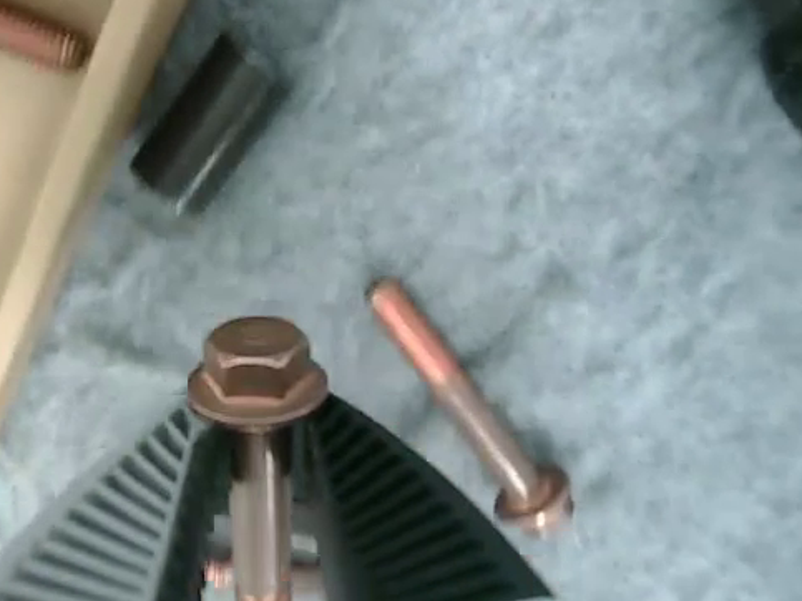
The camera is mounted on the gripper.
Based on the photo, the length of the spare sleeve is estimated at 3.5 cm.
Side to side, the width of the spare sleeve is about 1.8 cm.
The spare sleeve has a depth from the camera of 15.0 cm.
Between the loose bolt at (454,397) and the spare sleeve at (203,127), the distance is 8.7 cm.
